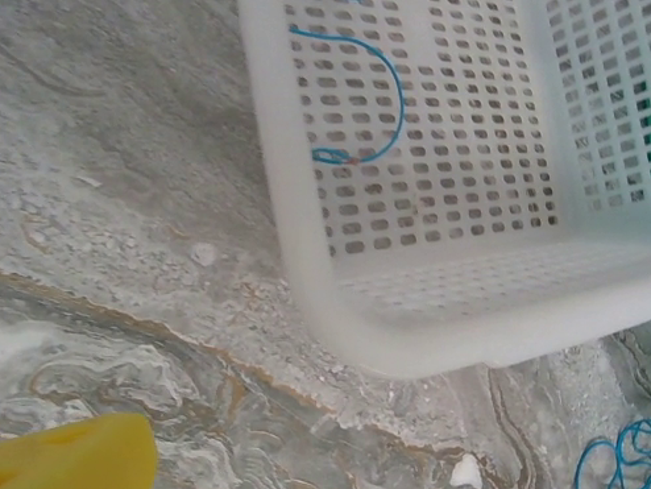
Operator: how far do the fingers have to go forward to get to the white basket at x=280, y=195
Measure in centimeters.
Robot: 6.4 centimeters
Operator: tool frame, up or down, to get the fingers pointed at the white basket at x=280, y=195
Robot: Up
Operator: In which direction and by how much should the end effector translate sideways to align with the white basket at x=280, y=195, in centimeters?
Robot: Left: 3.6 centimeters
